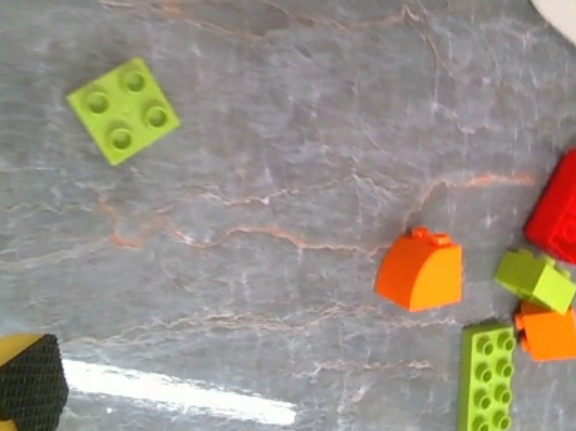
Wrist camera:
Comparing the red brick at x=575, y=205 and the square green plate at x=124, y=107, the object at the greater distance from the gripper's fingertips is the red brick.
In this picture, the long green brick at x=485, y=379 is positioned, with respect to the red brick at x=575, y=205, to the left.
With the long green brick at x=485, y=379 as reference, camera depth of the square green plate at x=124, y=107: closer.
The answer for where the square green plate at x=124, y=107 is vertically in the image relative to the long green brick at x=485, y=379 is up.
